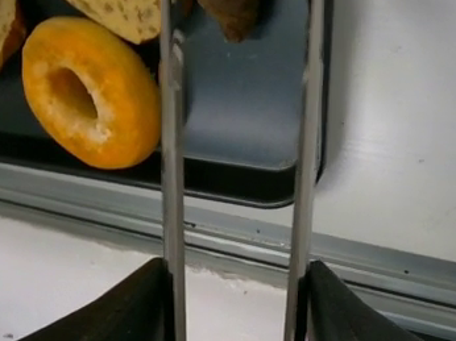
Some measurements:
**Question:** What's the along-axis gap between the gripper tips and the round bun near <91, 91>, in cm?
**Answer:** 16.1 cm ahead.

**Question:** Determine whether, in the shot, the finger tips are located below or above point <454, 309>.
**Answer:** The finger tips appear above point <454, 309> in the shot.

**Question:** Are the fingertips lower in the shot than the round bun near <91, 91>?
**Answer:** Yes.

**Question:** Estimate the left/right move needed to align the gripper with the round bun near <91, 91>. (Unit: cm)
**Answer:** 9.2 cm to the left to line up with the round bun near <91, 91>.

